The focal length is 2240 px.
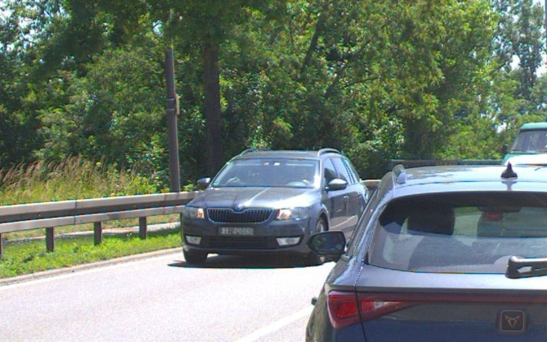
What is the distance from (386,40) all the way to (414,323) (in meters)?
44.7

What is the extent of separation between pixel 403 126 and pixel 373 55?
342 inches

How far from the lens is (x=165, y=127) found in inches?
2007

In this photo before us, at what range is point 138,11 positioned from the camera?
128 ft

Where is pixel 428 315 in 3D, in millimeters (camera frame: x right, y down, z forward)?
(601, 555, 8659)

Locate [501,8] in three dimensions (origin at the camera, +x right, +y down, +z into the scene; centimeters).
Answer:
(604, -428, 5932)

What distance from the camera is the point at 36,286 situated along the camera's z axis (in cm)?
2348

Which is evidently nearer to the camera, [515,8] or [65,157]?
[65,157]

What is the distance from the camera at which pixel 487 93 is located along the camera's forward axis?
2672 inches

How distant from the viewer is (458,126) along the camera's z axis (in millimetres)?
59480

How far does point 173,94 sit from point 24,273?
85.3ft

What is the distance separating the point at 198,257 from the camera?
1144 inches

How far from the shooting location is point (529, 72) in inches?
2626

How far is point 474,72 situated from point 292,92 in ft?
27.9

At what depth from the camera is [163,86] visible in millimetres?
54195

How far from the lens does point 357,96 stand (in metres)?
53.1

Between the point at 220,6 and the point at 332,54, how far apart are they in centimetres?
1675

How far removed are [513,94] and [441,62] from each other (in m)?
14.4

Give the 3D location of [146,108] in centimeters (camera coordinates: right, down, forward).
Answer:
(-282, -138, 5017)

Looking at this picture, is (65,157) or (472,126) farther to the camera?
(472,126)
